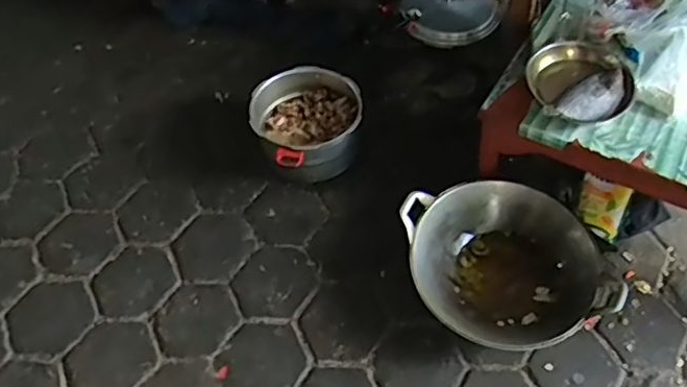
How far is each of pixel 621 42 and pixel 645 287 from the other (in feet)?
1.899

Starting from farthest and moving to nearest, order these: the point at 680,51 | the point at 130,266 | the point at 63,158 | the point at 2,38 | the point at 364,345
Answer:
the point at 2,38
the point at 63,158
the point at 130,266
the point at 364,345
the point at 680,51

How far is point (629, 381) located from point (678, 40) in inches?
28.93

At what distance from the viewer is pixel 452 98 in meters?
1.837

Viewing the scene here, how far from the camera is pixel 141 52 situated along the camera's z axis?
203.8 centimetres

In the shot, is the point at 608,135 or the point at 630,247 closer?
the point at 608,135

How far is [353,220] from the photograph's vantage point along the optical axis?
161.0cm

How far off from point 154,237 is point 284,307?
0.401 m

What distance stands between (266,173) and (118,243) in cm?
41.2

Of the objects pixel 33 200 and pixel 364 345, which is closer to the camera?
pixel 364 345

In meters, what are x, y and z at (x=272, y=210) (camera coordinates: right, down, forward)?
(-0.184, 0.043, 1.680)

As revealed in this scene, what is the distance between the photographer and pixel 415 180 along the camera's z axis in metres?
1.878

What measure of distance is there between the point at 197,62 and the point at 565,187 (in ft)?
3.908

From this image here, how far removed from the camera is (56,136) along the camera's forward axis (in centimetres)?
188.2

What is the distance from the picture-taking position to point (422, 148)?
6.106 ft

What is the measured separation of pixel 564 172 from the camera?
61.07 inches

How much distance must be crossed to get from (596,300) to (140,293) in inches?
41.88

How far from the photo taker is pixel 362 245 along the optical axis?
1.576 meters

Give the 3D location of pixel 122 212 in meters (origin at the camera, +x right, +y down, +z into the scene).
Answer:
(-0.574, 0.048, 1.704)

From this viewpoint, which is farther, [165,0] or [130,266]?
[165,0]

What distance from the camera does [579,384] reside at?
4.400 ft

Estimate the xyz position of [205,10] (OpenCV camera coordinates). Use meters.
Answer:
(-0.469, -0.627, 2.201)

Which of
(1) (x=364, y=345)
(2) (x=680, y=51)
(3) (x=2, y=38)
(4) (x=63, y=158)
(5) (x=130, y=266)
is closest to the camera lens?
(2) (x=680, y=51)
